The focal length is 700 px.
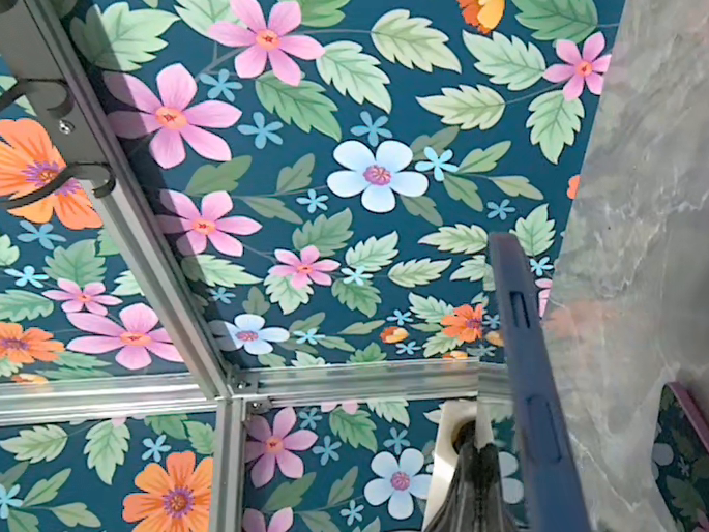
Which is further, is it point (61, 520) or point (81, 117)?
point (61, 520)

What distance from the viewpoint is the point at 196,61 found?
1.957ft

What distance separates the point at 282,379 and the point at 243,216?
301 mm

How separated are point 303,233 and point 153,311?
0.18 meters

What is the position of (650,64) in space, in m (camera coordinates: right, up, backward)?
(0.185, 0.118, -0.424)

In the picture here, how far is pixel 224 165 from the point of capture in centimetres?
68.1

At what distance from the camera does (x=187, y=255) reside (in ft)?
2.56

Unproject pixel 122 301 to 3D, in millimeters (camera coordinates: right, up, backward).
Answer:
(-229, -44, -843)

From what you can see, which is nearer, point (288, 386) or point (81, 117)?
point (81, 117)

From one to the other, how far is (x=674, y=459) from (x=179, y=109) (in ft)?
1.51

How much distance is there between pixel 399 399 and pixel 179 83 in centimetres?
50.9

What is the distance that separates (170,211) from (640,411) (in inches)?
18.47

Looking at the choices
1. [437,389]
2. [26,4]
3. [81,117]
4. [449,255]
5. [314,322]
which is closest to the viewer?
[26,4]

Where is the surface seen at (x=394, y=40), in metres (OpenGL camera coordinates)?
(0.039, 0.156, -0.569)

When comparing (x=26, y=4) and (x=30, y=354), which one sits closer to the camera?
(x=26, y=4)

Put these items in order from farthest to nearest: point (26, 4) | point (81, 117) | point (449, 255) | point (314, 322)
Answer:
point (314, 322), point (449, 255), point (81, 117), point (26, 4)

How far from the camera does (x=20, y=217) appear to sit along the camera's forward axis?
73.2cm

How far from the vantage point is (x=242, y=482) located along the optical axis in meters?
0.93

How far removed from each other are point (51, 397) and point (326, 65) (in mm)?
609

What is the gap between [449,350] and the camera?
937 mm

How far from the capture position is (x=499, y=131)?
627mm

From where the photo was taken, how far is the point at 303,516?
35.72 inches

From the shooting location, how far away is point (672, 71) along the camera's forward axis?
392 mm
